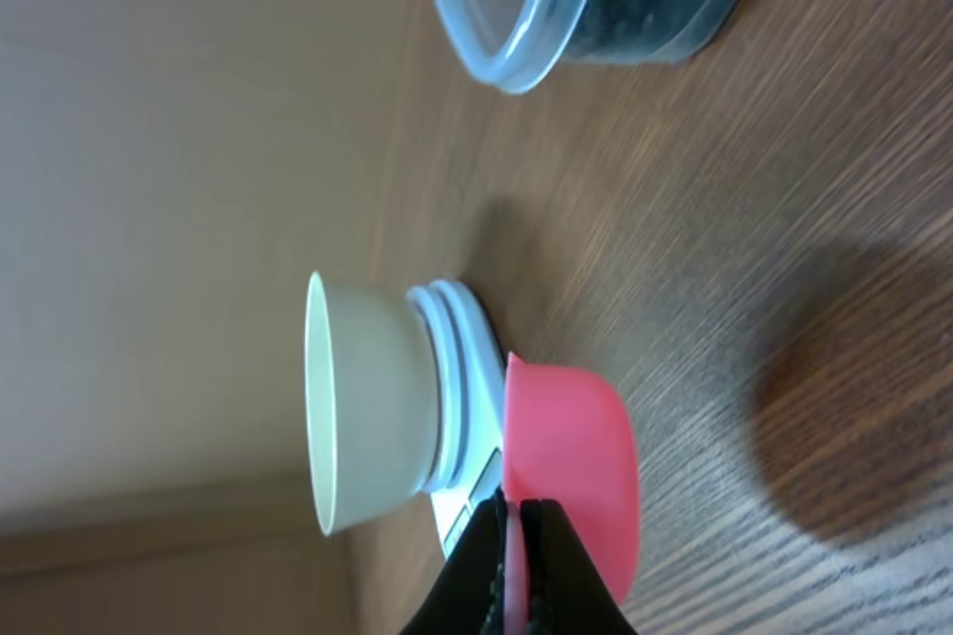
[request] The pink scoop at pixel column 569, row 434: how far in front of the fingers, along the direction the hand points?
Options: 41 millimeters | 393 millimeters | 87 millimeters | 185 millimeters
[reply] 41 millimeters
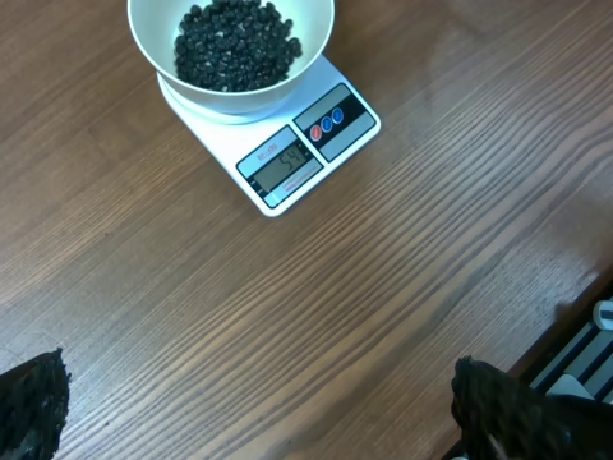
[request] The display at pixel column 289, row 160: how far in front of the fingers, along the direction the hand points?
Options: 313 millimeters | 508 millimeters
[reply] 313 millimeters
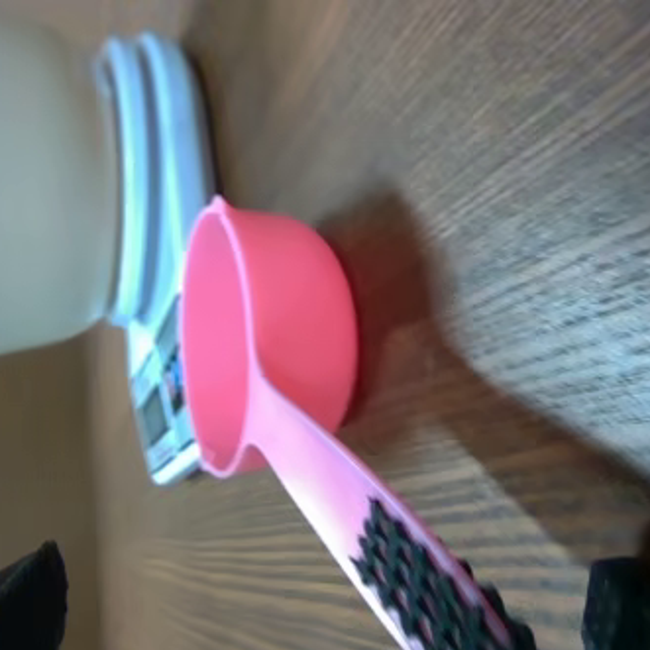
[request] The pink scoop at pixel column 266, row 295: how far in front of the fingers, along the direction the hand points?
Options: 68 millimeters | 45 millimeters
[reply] 68 millimeters
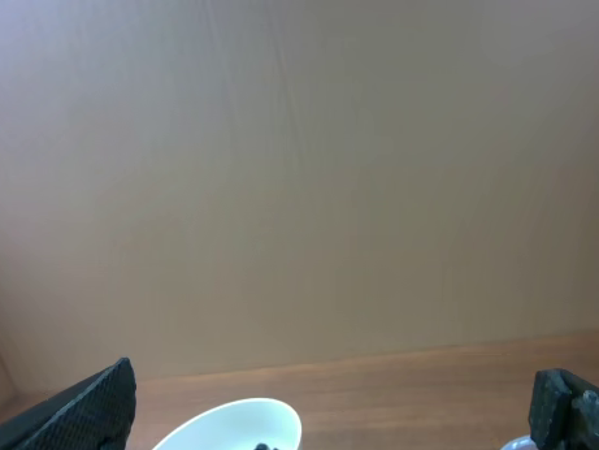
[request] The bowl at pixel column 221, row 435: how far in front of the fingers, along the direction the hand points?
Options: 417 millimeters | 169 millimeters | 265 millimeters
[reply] 265 millimeters
